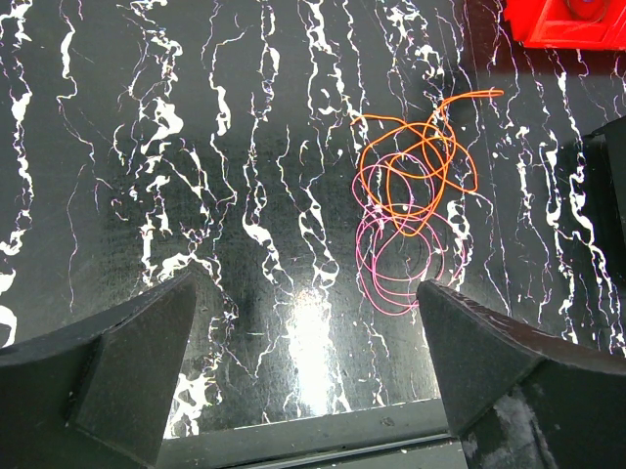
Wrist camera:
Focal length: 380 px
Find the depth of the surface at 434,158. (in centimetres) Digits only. 42.3
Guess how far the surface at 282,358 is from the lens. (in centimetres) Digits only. 35.3
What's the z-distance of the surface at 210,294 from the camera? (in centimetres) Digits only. 34.9
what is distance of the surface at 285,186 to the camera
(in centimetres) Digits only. 38.1
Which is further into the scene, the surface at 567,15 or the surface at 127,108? surface at 567,15
